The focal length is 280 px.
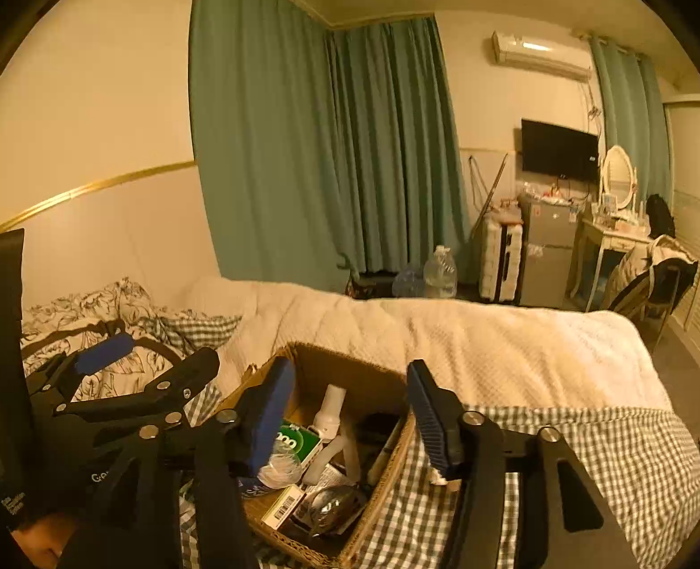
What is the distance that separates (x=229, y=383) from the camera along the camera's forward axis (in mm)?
530

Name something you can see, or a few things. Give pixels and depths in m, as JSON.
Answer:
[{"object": "white bottle", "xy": [331, 411], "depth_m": 0.413}, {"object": "open cardboard box", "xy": [351, 364], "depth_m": 0.408}]

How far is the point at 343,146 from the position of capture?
2.168 m

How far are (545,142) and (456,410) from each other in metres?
2.365

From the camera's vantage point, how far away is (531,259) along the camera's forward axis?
5.433 feet

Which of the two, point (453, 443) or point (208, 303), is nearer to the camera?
point (453, 443)

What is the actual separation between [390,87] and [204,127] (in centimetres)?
172.5

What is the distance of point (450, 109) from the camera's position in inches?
69.03

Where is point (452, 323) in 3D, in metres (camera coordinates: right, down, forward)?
(0.229, 0.087, 0.584)

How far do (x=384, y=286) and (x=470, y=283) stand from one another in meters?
0.736

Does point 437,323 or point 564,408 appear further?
point 437,323

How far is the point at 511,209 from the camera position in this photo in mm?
1718

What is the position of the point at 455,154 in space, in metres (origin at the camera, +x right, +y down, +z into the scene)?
(0.831, -1.033, 1.900)

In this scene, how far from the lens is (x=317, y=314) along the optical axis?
70.2 cm

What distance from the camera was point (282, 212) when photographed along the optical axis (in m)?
1.457

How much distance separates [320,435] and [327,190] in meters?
1.842

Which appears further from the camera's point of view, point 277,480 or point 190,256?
point 190,256

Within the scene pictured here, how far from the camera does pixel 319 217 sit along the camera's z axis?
71.87 inches
